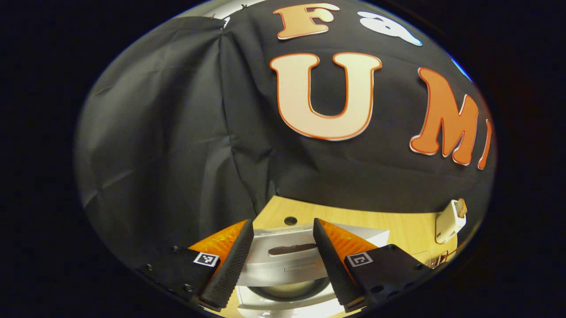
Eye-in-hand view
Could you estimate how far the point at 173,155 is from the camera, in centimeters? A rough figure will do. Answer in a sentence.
The depth of the point at 173,155 is 44cm.
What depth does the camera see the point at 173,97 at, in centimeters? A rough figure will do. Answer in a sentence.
The distance between the lens and the point at 173,97 is 37cm.
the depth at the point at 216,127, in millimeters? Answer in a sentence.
In this image, the depth of the point at 216,127 is roughly 571mm.
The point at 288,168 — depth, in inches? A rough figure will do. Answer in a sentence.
From the lens, the point at 288,168 is about 24in away.
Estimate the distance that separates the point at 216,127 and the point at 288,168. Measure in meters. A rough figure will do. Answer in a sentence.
The straight-line distance between the point at 216,127 and the point at 288,168 is 0.39m.
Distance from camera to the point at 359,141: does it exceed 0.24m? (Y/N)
Y
